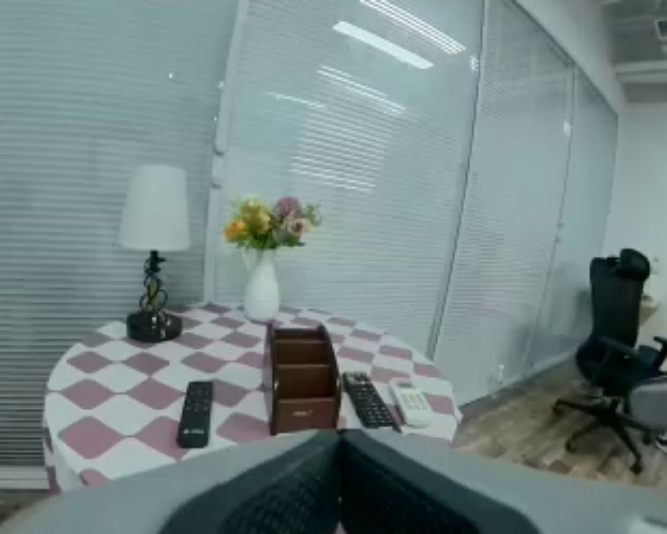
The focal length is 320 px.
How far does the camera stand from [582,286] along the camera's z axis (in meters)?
2.445

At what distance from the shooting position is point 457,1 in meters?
1.193

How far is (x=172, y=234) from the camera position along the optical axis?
2.087 feet

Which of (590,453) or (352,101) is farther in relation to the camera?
(590,453)

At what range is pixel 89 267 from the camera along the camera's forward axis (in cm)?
78.8

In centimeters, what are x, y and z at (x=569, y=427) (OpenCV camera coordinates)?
(143.9, 97.6, 158.2)

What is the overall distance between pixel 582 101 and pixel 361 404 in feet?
8.854

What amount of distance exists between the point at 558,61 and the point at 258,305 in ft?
7.768

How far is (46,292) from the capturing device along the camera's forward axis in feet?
2.419

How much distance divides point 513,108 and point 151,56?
1.669m

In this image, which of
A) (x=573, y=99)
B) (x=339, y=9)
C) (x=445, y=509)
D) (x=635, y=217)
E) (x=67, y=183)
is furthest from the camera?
(x=635, y=217)

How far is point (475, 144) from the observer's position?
1401mm

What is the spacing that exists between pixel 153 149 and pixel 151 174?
0.975 ft

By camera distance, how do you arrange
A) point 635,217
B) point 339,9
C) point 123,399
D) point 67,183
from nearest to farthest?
point 123,399 < point 67,183 < point 339,9 < point 635,217

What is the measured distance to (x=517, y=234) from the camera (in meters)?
1.728

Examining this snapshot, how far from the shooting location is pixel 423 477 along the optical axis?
0.074 meters

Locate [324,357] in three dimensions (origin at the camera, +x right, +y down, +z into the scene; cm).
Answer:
(-1.4, 14.9, 52.1)

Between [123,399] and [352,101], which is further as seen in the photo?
[352,101]

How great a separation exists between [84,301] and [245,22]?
37.50 inches

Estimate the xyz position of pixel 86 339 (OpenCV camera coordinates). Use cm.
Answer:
(-53.7, 15.5, 59.8)

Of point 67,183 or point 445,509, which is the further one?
point 67,183

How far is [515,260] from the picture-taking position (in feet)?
5.804

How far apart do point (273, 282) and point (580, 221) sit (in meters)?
2.498
